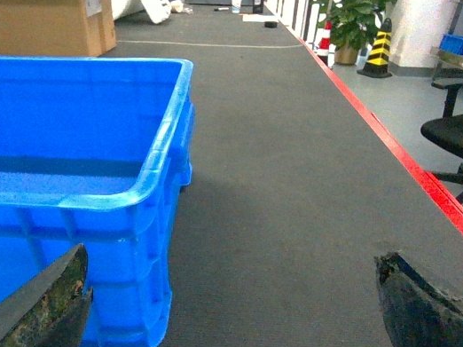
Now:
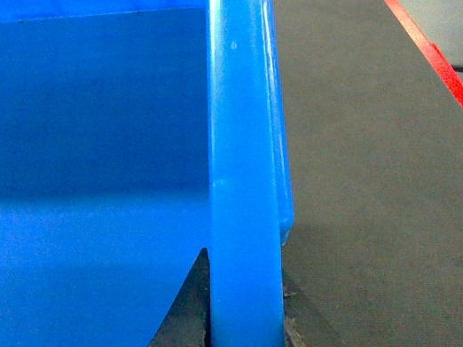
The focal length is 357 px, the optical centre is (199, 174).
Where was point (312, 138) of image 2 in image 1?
[254, 157]
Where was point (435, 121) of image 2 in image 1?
[357, 152]
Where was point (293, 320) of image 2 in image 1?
on the gripper
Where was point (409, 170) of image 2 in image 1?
[329, 178]
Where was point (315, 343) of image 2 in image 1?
on the gripper
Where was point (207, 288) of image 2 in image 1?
on the gripper
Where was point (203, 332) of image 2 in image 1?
on the gripper
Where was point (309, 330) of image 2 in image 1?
on the gripper
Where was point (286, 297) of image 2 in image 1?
on the gripper
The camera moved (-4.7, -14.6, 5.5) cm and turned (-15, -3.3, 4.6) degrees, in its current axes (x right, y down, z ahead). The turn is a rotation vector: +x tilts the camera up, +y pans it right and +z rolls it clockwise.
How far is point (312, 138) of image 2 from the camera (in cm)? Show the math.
In image 1: (254, 157)
Lens distortion: small
Corrected for the turn = (254, 157) rotated by (15, 3.3, -4.6) degrees = (273, 54)
Disparity in y = 54 - 138 = -84 px
Pixels from centre = 54 - 174 = -120 px
Depth = (focal length * move down - pixels from centre * move ahead) / disparity = (357 * (-14.6) - (-120) * 5.5) / (-84) = (-5212.2 - (-660)) / (-84) = -4552.2 / (-84) = 54.2 cm
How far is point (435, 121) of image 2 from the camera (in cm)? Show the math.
In image 1: (357, 152)
Lens distortion: small
Corrected for the turn = (357, 152) rotated by (15, 3.3, -4.6) degrees = (386, 37)
Disparity in y = 37 - 121 = -84 px
Pixels from centre = 37 - 174 = -137 px
Depth = (focal length * move down - pixels from centre * move ahead) / disparity = (357 * (-14.6) - (-137) * 5.5) / (-84) = (-5212.2 - (-753.5)) / (-84) = -4458.7 / (-84) = 53.1 cm
